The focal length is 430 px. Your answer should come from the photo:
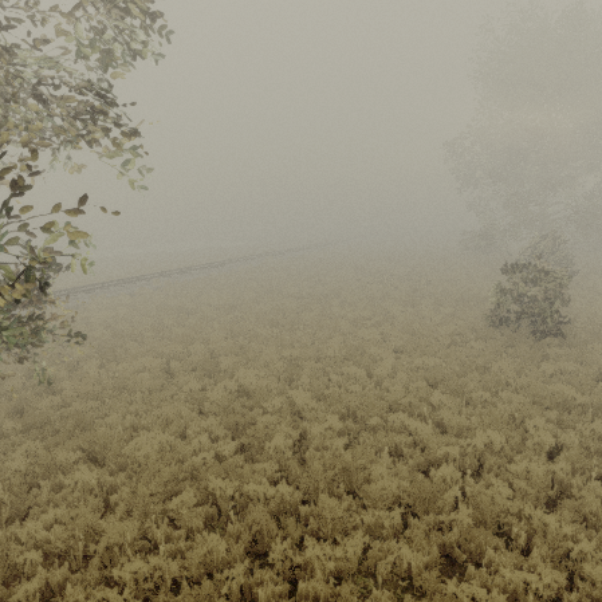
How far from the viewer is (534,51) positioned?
1317 inches

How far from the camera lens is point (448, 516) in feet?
21.6

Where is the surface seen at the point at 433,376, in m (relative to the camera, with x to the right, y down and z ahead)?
(3.58, 2.03, 11.62)

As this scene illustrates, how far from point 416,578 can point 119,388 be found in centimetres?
951

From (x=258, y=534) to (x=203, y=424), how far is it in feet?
12.9

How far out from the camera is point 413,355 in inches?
523

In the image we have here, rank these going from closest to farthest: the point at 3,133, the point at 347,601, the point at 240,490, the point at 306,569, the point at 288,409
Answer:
the point at 3,133 < the point at 347,601 < the point at 306,569 < the point at 240,490 < the point at 288,409

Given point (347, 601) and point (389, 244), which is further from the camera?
point (389, 244)

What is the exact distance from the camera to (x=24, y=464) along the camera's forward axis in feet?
28.0

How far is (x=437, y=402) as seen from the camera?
33.8 feet

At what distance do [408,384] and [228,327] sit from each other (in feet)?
28.0

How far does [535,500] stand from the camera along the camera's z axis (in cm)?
733

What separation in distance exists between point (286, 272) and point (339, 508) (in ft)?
92.6

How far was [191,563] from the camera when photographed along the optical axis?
6.23 m

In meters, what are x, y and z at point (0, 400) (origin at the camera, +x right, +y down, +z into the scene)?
(-8.53, 2.82, 12.21)

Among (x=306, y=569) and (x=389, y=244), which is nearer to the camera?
(x=306, y=569)

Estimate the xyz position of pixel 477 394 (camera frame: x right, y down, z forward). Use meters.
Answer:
(4.44, 2.36, 10.81)

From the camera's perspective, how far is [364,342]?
14.6 m

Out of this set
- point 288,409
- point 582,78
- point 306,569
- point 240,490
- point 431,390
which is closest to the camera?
point 306,569

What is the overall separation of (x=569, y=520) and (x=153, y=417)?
335 inches

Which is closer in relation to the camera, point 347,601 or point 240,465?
point 347,601

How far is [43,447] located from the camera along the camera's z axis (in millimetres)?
9161
